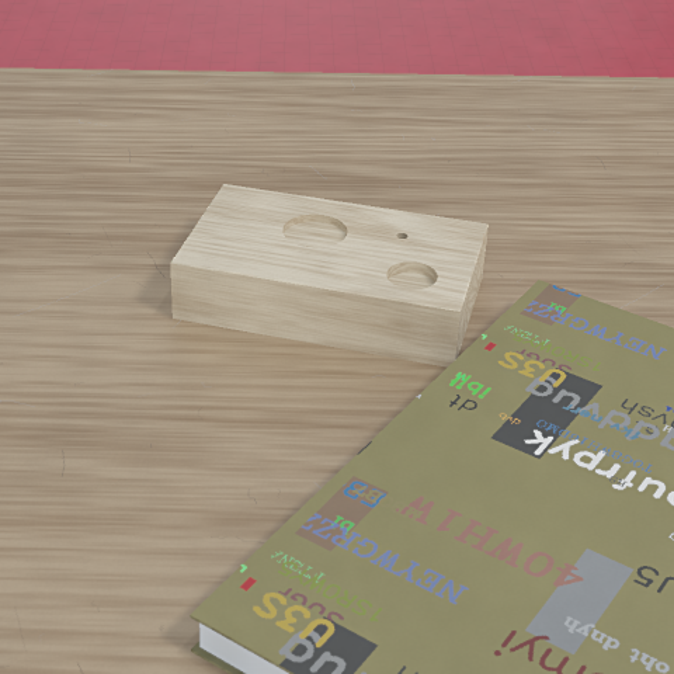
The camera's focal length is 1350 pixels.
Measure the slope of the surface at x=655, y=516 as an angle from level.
approx. 0 deg
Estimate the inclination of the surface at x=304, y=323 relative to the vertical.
approx. 0 deg
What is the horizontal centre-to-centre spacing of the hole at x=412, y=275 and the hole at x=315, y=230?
approx. 44 mm
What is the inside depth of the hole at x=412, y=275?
approx. 5 mm
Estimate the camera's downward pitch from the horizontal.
approx. 35 deg
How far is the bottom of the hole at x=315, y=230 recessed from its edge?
approx. 3 mm
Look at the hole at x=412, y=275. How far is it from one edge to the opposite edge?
approx. 18 mm
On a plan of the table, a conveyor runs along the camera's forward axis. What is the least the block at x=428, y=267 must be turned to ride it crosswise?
approx. 14 deg
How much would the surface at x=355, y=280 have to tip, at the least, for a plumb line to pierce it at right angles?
approx. 0 deg
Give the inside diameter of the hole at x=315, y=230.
approx. 23 mm
